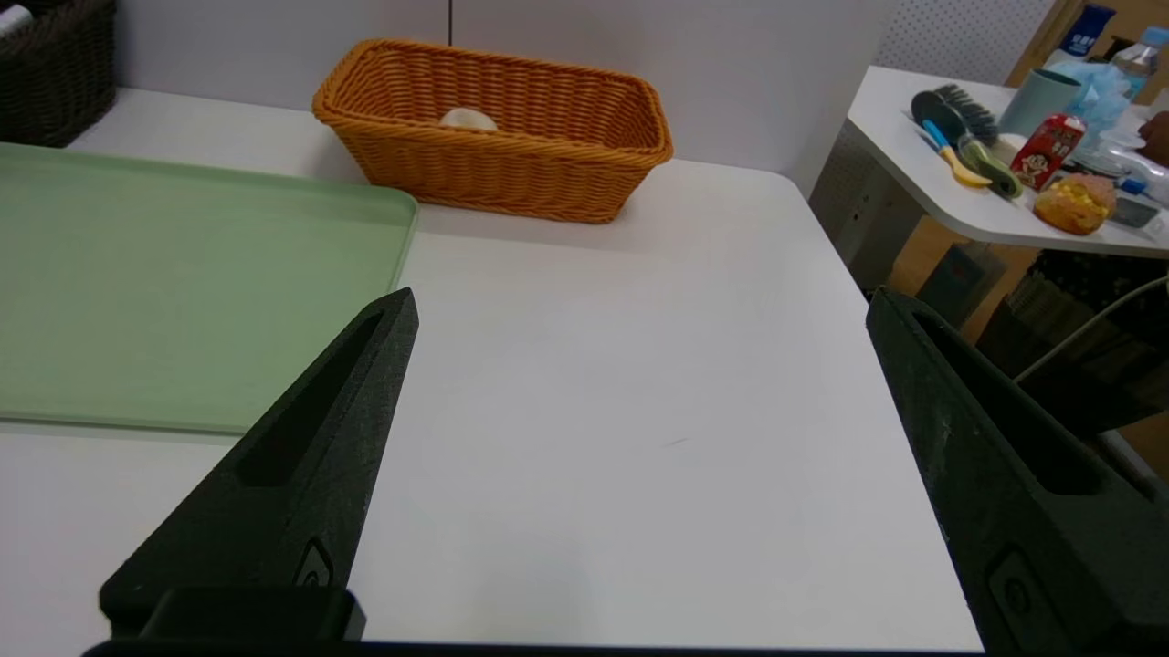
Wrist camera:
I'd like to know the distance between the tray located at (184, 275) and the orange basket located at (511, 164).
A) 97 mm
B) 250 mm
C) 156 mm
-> B)
